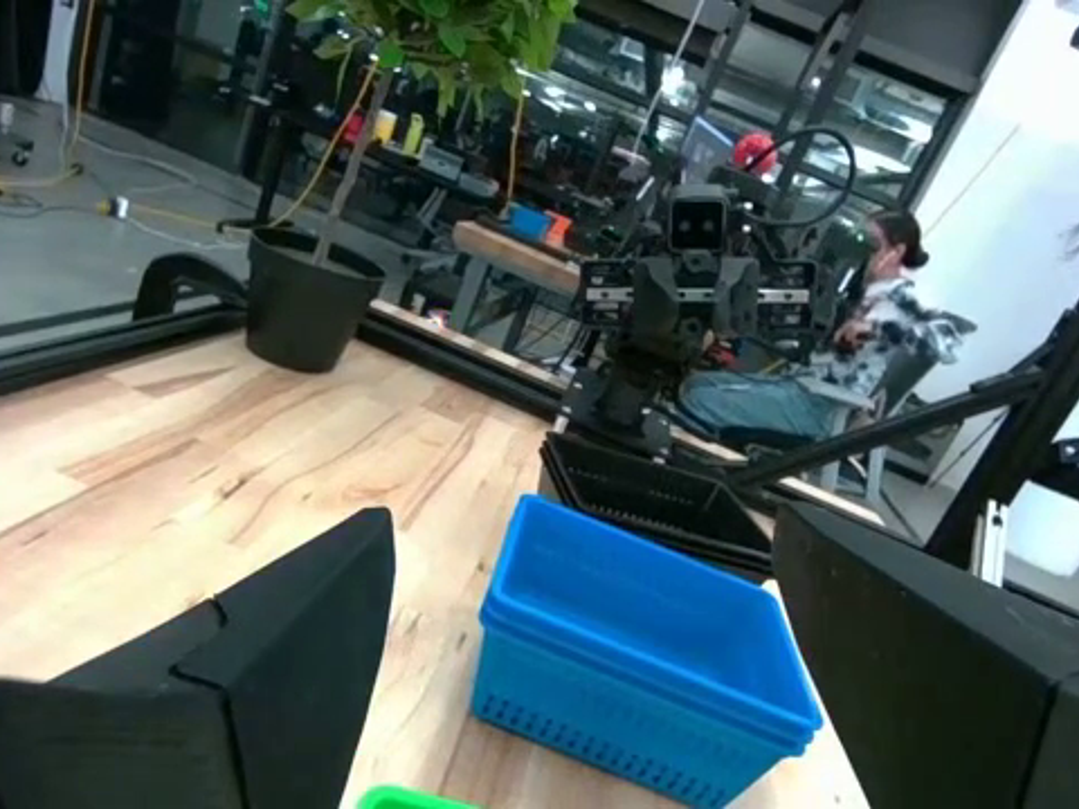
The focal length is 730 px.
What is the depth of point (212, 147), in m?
4.579
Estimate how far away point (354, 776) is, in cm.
28.1
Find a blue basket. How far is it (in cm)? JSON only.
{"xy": [641, 675], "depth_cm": 29.6}
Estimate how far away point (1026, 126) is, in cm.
427.1
